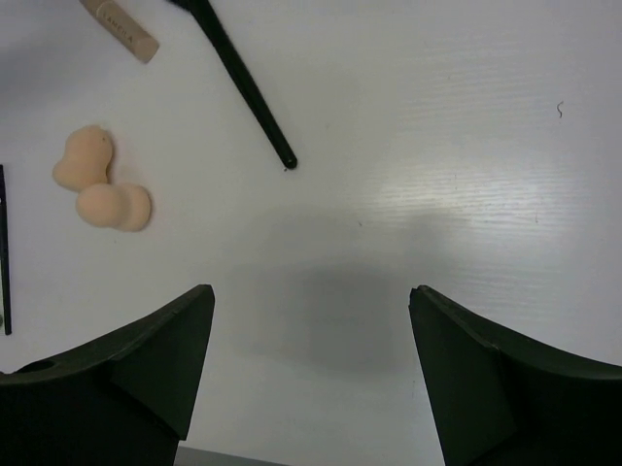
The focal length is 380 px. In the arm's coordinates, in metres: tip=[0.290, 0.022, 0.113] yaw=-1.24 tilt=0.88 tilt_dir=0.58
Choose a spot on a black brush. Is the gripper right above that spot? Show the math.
Black brush: pixel (266, 121)
Where the gripper would land: (364, 265)
Offset right in the picture ≈ -0.070 m
Offset up in the picture ≈ 0.104 m
Picture right, in the arm's axes = (cos(yaw), sin(yaw)) = (cos(-1.24), sin(-1.24)) = (0.325, -0.946)
Picture up, in the arm's axes = (-sin(yaw), cos(yaw)) = (0.946, 0.325)
Move = offset right * picture right + offset up * picture up = -0.070 * (0.325, -0.946) + 0.104 * (0.946, 0.325) = (0.076, 0.100) m
Target = tip + move = (0.290, 0.022) + (0.076, 0.100) = (0.366, 0.122) m
Distance to move = sqrt(0.076^2 + 0.100^2) = 0.126 m
Lined up (within 0.02 m)? 0.126 >= 0.02, so no
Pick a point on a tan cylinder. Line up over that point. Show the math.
Tan cylinder: pixel (146, 44)
Where the gripper would land: (364, 265)
Offset right in the picture ≈ -0.170 m
Offset up in the picture ≈ 0.173 m
Picture right, in the arm's axes = (cos(yaw), sin(yaw)) = (cos(-1.24), sin(-1.24)) = (0.325, -0.946)
Picture up, in the arm's axes = (-sin(yaw), cos(yaw)) = (0.946, 0.325)
Move = offset right * picture right + offset up * picture up = -0.170 * (0.325, -0.946) + 0.173 * (0.946, 0.325) = (0.108, 0.217) m
Target = tip + move = (0.290, 0.022) + (0.108, 0.217) = (0.398, 0.239) m
Distance to move = sqrt(0.108^2 + 0.217^2) = 0.242 m
Lined up already (within 0.02 m)? 0.242 >= 0.02, so no
